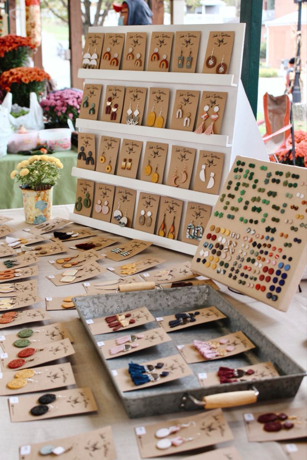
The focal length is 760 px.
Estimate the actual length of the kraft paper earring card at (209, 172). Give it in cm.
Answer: around 10 cm
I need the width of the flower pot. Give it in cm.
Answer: around 9 cm
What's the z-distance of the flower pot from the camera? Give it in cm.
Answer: around 216 cm
